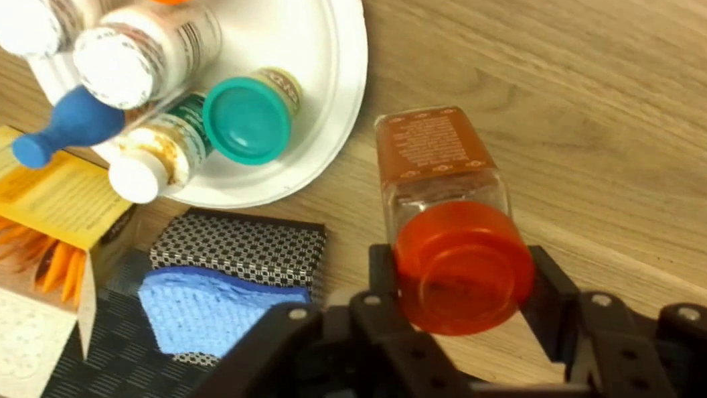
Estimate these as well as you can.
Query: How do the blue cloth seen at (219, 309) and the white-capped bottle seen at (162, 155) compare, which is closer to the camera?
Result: the white-capped bottle
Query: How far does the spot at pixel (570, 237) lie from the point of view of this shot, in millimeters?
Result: 350 mm
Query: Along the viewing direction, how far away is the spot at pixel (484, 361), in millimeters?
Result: 432 mm
